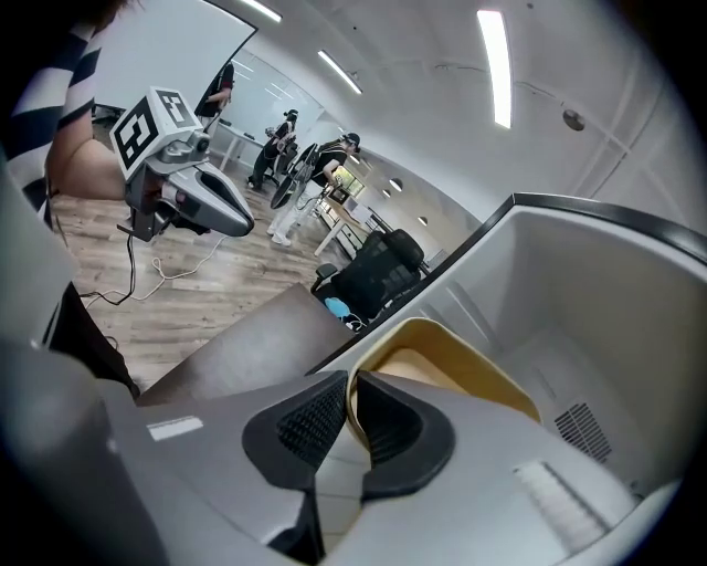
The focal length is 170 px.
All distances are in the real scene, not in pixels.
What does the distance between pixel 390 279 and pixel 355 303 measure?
0.353 m

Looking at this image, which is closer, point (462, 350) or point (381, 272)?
point (462, 350)

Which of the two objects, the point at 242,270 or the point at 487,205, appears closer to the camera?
the point at 242,270

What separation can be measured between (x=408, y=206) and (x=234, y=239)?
3607mm

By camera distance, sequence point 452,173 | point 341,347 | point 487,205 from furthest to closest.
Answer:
1. point 452,173
2. point 487,205
3. point 341,347

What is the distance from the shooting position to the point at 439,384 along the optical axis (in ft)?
0.437

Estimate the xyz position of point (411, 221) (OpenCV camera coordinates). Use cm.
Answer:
(138.1, -149.2, 371.1)

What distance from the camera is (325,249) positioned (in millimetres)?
3034

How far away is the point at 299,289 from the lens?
56.1 centimetres

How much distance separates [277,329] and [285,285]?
139.9 centimetres

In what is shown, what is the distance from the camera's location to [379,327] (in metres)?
0.220

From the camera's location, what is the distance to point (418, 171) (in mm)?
2596

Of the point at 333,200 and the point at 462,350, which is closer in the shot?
the point at 462,350

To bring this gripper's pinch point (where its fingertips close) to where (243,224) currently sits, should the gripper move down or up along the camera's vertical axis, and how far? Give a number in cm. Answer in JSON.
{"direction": "up", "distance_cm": 11.8}

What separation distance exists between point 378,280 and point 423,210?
3171 mm

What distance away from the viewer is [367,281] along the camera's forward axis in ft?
4.323

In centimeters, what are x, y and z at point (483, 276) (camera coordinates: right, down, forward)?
(15.0, -0.9, 16.4)

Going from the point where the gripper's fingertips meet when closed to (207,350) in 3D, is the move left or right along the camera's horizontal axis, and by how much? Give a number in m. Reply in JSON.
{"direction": "left", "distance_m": 0.263}

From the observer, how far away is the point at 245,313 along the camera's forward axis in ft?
3.788

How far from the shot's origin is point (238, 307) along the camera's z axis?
1135mm

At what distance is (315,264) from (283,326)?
2.079m

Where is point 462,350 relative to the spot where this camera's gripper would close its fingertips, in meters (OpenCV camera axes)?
(0.106, 0.007, 0.023)

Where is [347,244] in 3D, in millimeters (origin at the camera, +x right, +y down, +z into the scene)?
(-140, -924, 3837)

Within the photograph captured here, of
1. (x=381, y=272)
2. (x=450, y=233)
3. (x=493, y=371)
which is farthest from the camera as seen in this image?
(x=450, y=233)

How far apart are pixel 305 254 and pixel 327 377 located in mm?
2464

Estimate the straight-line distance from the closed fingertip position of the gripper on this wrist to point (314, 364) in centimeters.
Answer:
33.0

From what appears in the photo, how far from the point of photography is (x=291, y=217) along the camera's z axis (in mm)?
2140
